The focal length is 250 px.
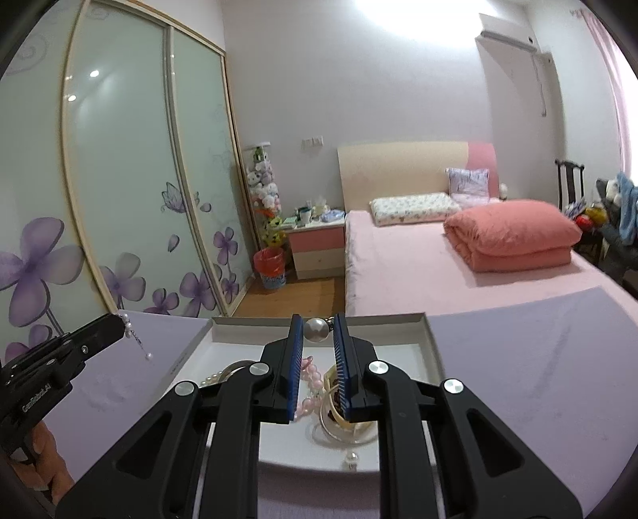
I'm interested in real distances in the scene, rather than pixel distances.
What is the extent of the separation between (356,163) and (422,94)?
90.6 centimetres

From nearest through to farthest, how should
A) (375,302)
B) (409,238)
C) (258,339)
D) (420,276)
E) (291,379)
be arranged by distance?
(291,379), (258,339), (375,302), (420,276), (409,238)

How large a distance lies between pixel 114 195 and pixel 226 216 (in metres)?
1.038

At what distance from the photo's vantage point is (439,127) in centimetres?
173.4

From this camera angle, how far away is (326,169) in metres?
2.026

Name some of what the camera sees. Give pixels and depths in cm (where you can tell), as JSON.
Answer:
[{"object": "lavender-covered table", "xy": [538, 379]}, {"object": "large pearl earring", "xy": [316, 329], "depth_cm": 11.8}, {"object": "pink bead bracelet", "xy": [311, 383]}, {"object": "pearl strand", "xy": [213, 377]}]

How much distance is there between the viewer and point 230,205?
1.894m

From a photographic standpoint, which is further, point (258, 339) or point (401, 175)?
point (401, 175)

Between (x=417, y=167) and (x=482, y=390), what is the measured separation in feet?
6.536

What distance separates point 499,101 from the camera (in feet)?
4.914

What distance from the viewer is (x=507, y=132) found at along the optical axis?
1603 mm

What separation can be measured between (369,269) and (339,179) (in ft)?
3.787

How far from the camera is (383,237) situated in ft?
4.820

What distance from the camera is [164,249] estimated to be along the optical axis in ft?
3.778

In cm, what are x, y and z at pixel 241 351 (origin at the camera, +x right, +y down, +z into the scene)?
(-11.3, 13.6, 33.0)

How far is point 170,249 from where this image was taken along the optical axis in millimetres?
1196

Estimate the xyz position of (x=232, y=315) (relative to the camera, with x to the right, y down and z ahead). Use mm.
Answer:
(-646, 427, 1737)

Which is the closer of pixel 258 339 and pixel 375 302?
pixel 258 339
